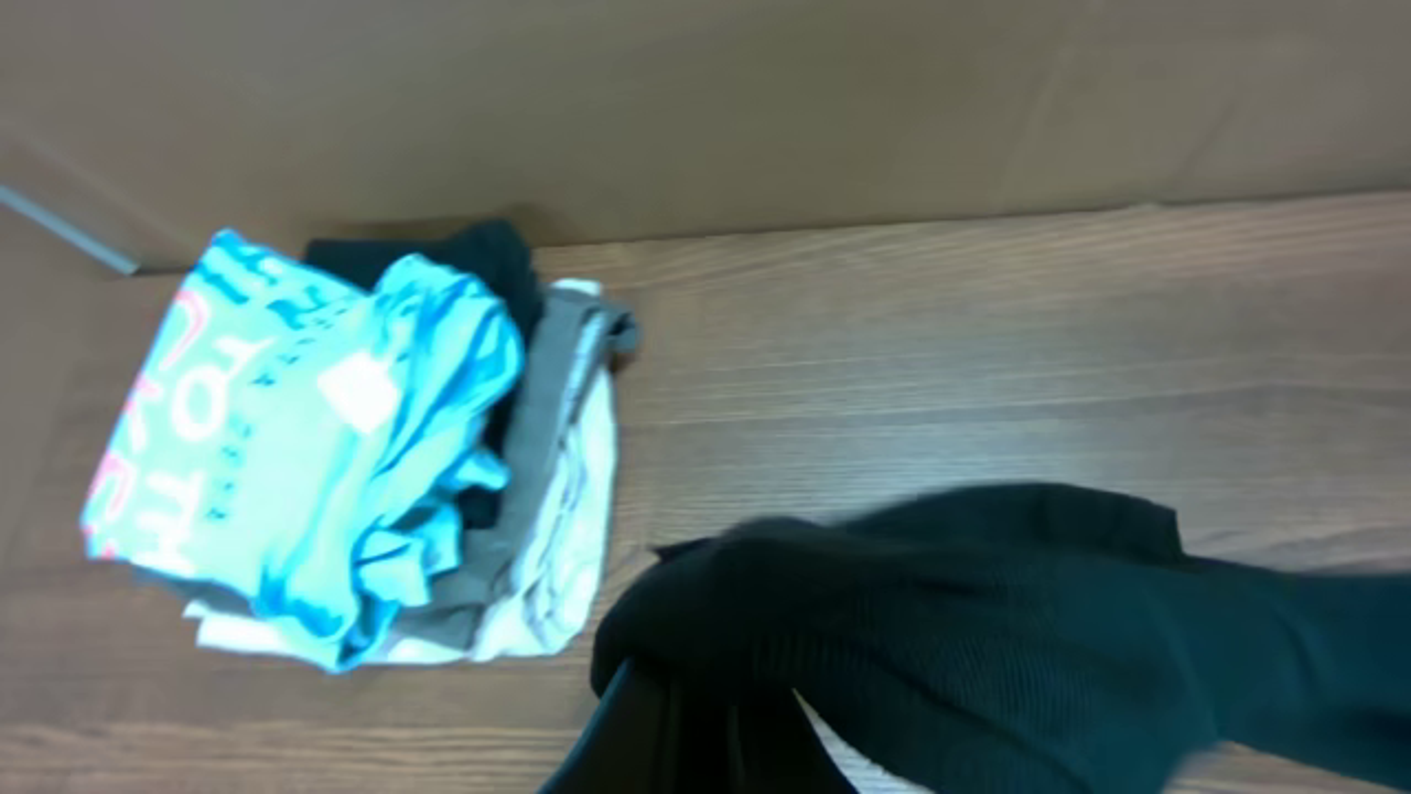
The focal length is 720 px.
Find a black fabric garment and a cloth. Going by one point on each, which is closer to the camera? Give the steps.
Black fabric garment: at (488, 252), depth: about 46.2 cm
Cloth: at (296, 453), depth: about 36.8 cm
Depths: 36.8 < 46.2
Answer: cloth
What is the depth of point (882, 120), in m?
0.48
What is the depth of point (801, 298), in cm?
57.1
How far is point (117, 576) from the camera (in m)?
0.55
